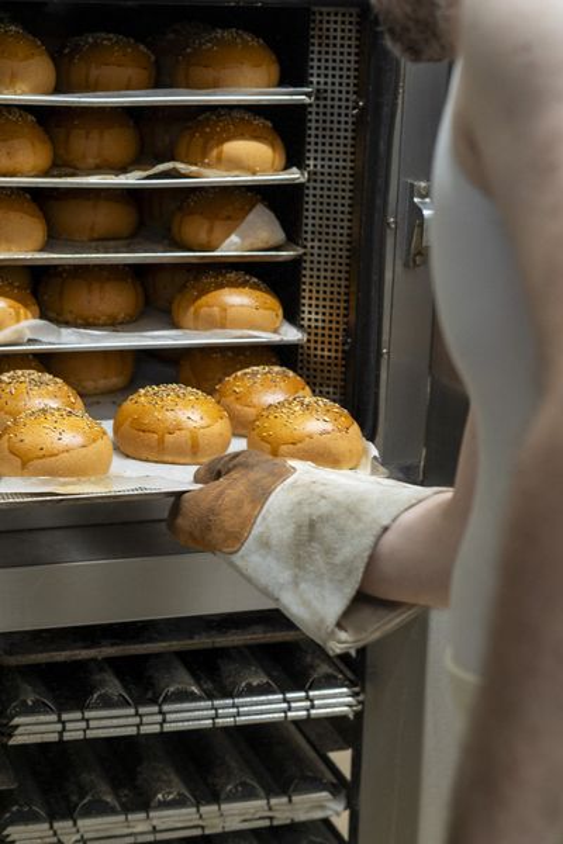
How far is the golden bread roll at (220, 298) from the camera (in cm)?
260.7
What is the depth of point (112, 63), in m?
2.527
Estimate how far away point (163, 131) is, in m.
2.742
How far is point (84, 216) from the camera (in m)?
2.656
